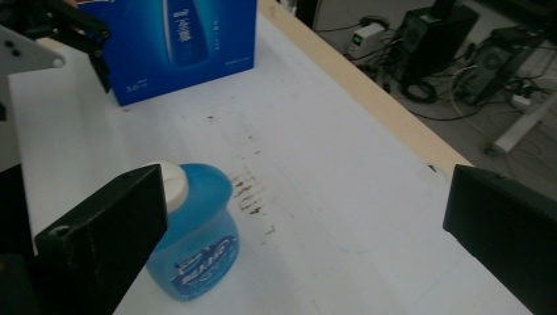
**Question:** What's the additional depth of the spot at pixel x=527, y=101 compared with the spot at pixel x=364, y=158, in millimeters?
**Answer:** 1157 millimeters.

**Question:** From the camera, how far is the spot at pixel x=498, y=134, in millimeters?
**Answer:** About 1516 millimeters from the camera.

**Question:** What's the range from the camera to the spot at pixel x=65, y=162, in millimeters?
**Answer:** Close to 390 millimeters.

